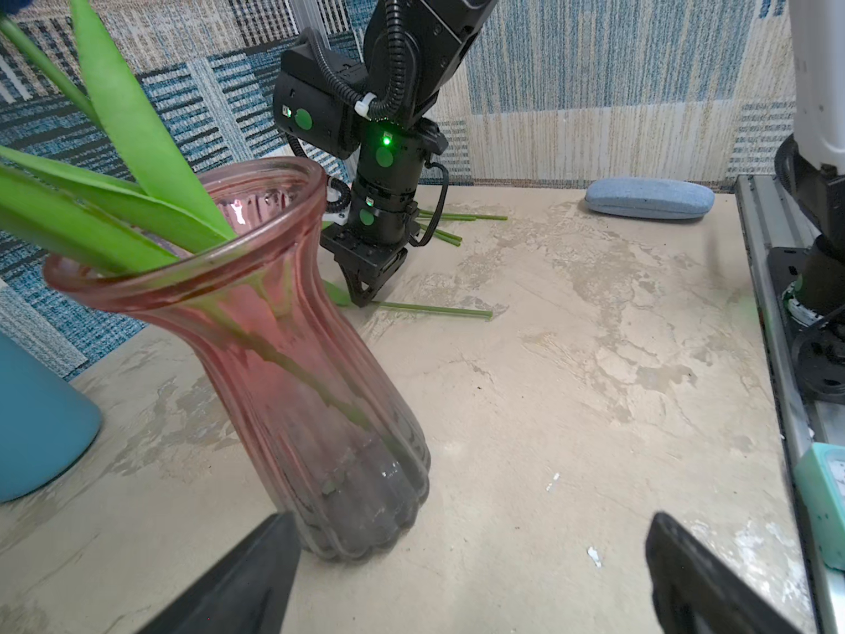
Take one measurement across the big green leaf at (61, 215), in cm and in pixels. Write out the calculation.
Real size: about 1.4 cm
Edges: (46, 248), (70, 197)
Size in pixels = sqrt((70 - 46)^2 + (248 - 197)^2) = 56 px
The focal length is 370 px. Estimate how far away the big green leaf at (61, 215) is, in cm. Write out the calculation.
Depth = focal length * real size / size in pixels = 370 * 1.4 / 56 = 9.2 cm
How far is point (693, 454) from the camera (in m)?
0.268
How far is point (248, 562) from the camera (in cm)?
7.4
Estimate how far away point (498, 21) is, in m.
0.575
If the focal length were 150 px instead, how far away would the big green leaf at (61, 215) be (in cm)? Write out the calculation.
Depth = focal length * real size / size in pixels = 150 * 1.4 / 56 = 3.8 cm
